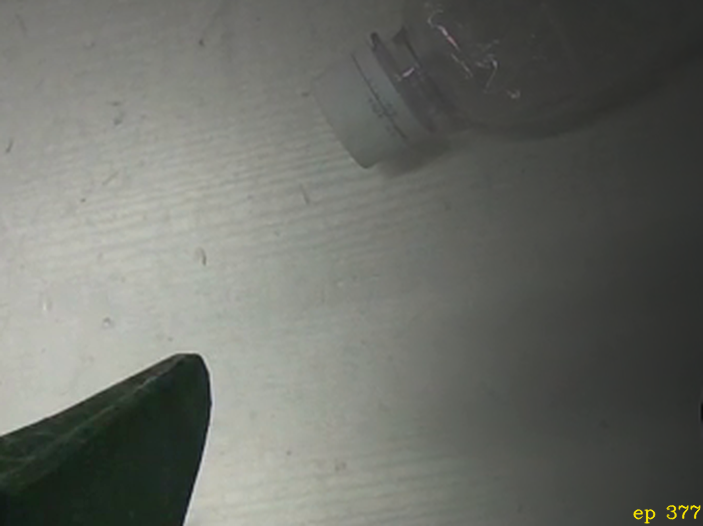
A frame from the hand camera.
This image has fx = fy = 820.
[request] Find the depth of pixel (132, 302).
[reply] 27.3cm
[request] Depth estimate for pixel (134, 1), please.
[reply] 26.8cm
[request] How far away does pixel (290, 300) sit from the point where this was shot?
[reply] 26.6cm
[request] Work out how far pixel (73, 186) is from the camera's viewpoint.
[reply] 27.4cm
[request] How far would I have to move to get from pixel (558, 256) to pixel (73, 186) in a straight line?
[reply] 15.5cm
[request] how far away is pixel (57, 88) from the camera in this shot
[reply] 27.3cm
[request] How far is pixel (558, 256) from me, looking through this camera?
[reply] 25.2cm
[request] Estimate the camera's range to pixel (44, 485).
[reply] 9.6cm
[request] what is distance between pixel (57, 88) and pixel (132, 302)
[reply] 7.1cm
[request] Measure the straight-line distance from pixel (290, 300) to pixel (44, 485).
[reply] 17.1cm
